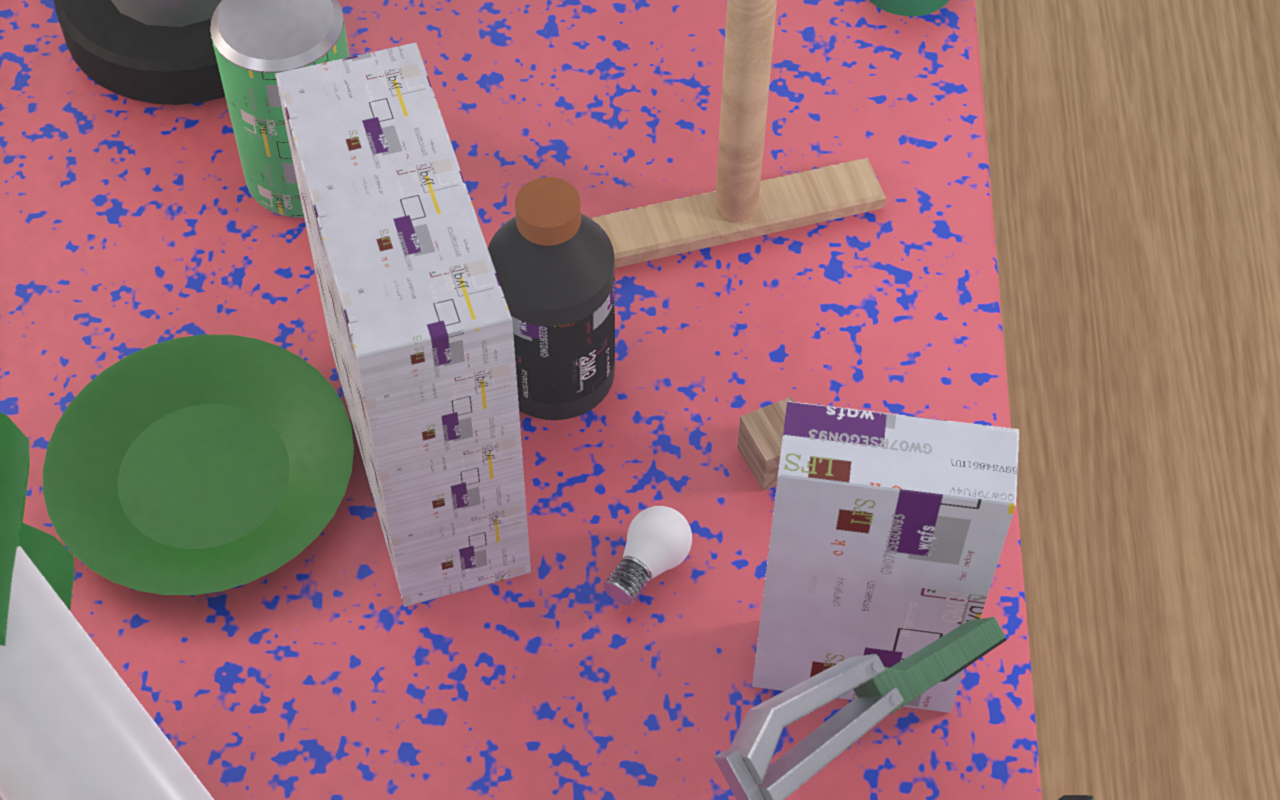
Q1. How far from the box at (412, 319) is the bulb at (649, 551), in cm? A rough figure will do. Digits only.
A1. 21

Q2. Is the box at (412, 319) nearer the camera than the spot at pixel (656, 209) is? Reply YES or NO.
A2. YES

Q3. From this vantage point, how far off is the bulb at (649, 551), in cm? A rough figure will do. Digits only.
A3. 95

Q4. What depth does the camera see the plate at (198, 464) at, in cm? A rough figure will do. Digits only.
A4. 100

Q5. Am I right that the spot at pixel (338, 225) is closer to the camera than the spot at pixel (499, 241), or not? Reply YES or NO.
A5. YES

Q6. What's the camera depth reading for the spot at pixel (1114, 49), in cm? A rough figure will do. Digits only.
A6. 230

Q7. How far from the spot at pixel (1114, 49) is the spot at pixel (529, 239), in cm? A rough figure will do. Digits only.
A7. 153

